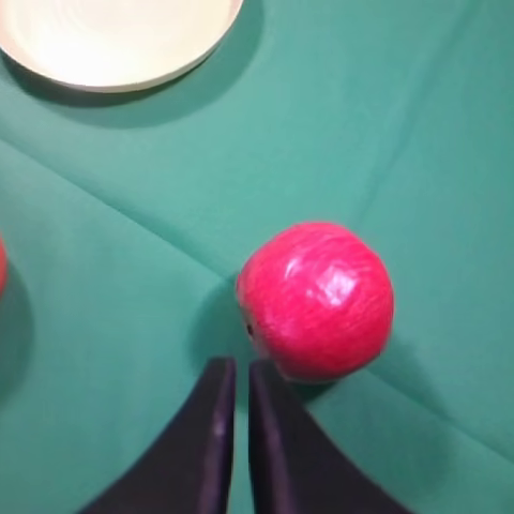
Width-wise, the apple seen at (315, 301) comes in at 0.068 m.
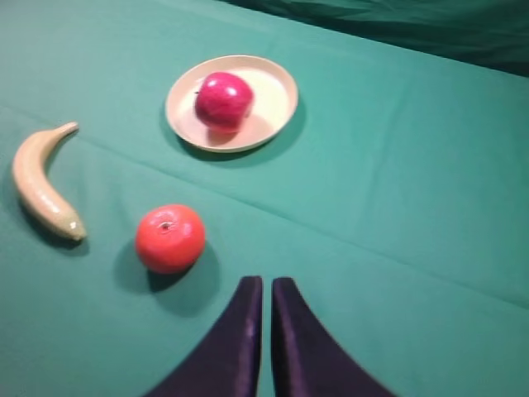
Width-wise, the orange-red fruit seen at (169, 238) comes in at 0.071 m.
